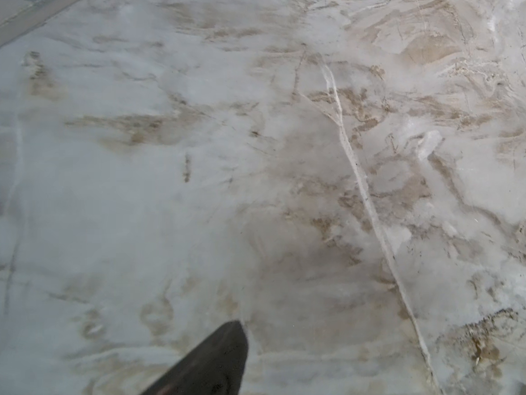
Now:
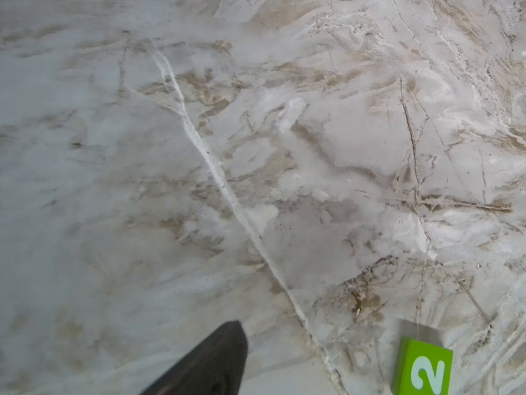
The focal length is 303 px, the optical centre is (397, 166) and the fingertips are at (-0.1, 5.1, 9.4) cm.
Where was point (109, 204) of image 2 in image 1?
[273, 193]
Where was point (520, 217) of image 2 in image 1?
out of view
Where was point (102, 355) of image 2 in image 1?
[249, 337]
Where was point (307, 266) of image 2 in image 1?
[433, 298]
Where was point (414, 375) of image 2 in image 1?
out of view
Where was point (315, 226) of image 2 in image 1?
[442, 259]
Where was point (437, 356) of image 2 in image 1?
out of view
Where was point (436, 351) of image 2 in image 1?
out of view
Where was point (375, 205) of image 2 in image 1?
[499, 252]
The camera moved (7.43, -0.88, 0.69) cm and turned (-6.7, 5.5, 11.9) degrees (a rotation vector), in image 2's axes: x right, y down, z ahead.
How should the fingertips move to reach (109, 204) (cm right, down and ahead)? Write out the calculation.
In image 1: (273, 193)
Lens distortion: small
Without the rotation = (273, 193) rotated by (6.7, -5.5, -11.9) degrees = (244, 187)
Disparity in x = 244 − 109 = 135 px
Pixels from centre = 244 − 397 = -153 px
Depth = (focal length × move right − pixels from centre × move ahead) / disparity = (303 × 7.43 − (-153) × 0.69) / 135 = (2251.29 − (-105.57)) / 135 = 2356.86 / 135 = 17.5 cm
Right of the camera ≈ -16.7 cm
Down from the camera ≈ 2.0 cm
From the fingertips = (right, down, depth) − fingertips = (-16.7, 2.0, 17.5) − (-0.1, 5.1, 9.4) = (-16.6, -3.1, 8.1) cm
Between the fingers? no
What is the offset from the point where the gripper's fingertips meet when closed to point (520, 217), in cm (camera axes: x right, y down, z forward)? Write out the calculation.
In image 1: out of view, so can't triangulate
Depth by eye ≈ 25.0 cm
Right of the camera ≈ 10.2 cm
Down from the camera ≈ 3.9 cm
From the fingertips = (right, down, depth) − fingertips = (10.2, 3.9, 25.0) − (-0.1, 5.1, 9.4) = (10.3, -1.2, 15.6) cm
Between the fingers? no
